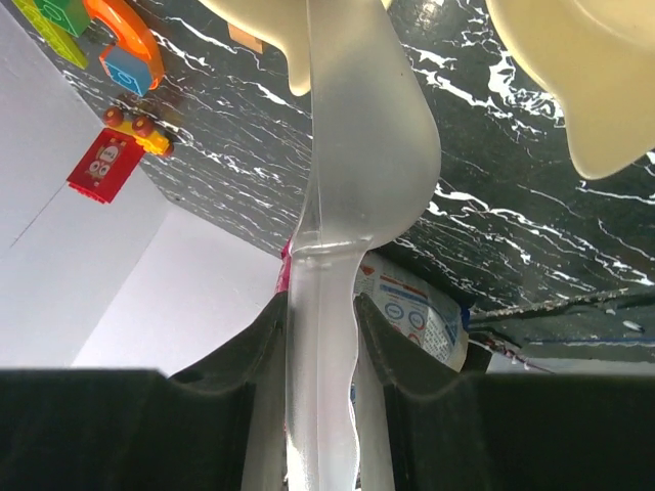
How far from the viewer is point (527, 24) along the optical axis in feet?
0.44

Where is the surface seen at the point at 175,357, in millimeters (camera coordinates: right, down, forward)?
(-387, 274, 1015)

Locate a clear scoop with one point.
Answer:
(363,133)

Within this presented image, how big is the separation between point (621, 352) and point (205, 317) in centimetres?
87.9

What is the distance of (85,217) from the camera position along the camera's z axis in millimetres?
765

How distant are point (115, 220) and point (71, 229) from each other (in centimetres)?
13.2

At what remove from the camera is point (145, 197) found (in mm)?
944

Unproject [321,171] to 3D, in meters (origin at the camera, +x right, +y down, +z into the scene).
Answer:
(-0.002, -0.028, 0.144)

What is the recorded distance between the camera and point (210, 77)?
1.209ft

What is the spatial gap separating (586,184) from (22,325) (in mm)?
900

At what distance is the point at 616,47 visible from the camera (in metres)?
0.15

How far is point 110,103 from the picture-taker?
57.2cm

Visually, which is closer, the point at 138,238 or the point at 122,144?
the point at 122,144

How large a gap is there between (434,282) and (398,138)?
0.49 m

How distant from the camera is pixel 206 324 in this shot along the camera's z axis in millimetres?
1039

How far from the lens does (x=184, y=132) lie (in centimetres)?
53.2

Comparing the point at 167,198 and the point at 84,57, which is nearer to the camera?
the point at 84,57

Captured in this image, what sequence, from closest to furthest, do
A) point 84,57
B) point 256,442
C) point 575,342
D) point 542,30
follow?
point 256,442, point 542,30, point 84,57, point 575,342
